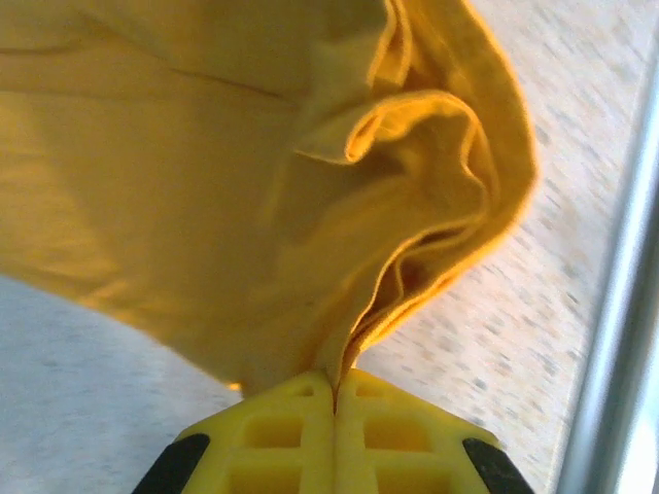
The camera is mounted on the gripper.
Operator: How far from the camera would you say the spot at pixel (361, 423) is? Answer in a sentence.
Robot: By my estimate, the spot at pixel (361, 423) is 6.7 centimeters from the camera.
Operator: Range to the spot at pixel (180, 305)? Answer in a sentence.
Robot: In camera coordinates, the spot at pixel (180, 305) has a depth of 21.9 centimeters.
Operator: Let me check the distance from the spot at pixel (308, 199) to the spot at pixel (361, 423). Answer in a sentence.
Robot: The distance from the spot at pixel (308, 199) to the spot at pixel (361, 423) is 13.0 centimeters.
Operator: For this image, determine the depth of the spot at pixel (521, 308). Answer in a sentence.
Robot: The camera is separated from the spot at pixel (521, 308) by 16.0 centimeters.
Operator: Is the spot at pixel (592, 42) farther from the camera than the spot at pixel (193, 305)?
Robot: no
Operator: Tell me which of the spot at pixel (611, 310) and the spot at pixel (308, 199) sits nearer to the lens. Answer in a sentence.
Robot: Looking at the spot at pixel (611, 310) and the spot at pixel (308, 199), what sits nearer the lens is the spot at pixel (611, 310).
